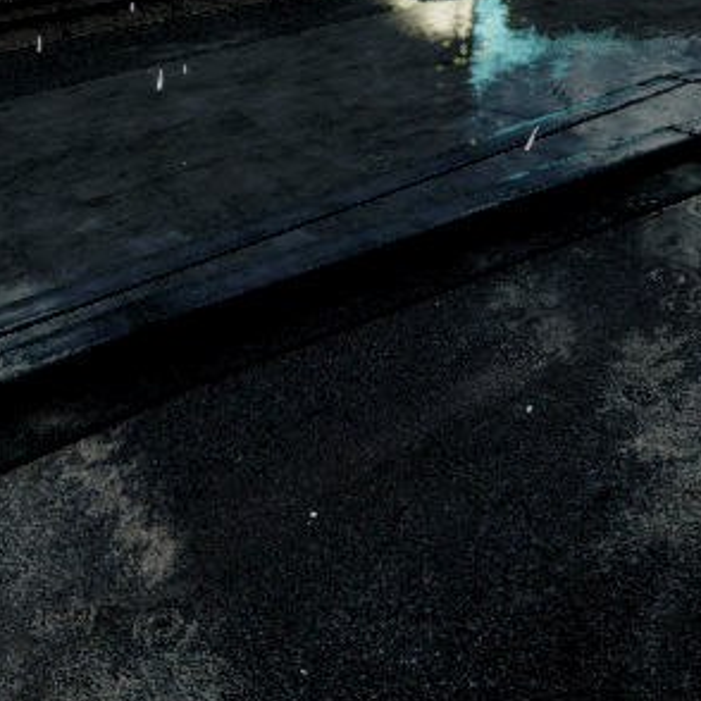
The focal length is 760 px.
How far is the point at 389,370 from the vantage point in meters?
4.78

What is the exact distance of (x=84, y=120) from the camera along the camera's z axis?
26.1 ft

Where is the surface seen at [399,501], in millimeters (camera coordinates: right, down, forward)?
(205, 689, 3982)

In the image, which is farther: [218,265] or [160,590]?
[218,265]

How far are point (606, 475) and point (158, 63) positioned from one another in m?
8.83

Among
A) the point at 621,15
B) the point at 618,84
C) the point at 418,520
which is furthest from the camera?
the point at 621,15

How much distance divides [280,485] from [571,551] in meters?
1.35

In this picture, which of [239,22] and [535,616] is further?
[239,22]

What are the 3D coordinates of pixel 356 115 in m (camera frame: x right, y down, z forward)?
(0.06, -2.44, 7.68)

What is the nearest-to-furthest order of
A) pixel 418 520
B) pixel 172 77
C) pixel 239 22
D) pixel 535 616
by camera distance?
pixel 535 616 < pixel 418 520 < pixel 172 77 < pixel 239 22

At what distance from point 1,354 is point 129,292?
0.95 metres

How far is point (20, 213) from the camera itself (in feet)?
19.9

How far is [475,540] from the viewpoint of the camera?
12.5 ft

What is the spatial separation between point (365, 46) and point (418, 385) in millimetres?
6773

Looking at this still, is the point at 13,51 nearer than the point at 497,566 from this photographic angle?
No

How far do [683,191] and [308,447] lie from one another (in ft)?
13.3

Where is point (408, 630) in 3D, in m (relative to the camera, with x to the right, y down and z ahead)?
(0.20, 1.09, 3.45)

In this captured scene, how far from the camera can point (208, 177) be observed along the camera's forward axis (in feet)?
21.4

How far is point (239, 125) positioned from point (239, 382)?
3873mm

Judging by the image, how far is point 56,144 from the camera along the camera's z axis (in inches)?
290

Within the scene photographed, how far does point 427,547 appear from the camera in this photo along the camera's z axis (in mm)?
3777

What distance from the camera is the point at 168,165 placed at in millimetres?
6792

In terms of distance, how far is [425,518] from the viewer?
3.90m
